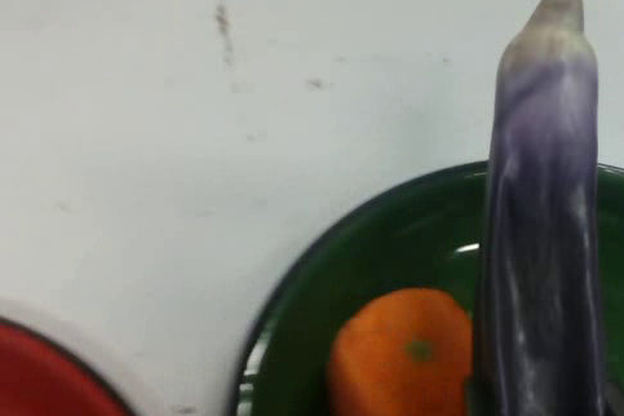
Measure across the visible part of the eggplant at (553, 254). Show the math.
True size ≈ 2.5 cm
Opposite edges: (480, 257), (596, 253)
Apparent size = sqrt((596 - 480)^2 + (257 - 253)^2) = 116 px
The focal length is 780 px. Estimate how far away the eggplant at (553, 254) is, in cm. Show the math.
Distance = focal length * true size / apparent size = 780 * 2.5 / 116 = 16.8 cm
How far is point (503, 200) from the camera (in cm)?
16.9
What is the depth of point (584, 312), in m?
0.162
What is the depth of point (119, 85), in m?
0.355
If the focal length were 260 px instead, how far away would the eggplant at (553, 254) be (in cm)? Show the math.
Distance = focal length * true size / apparent size = 260 * 2.5 / 116 = 5.6 cm
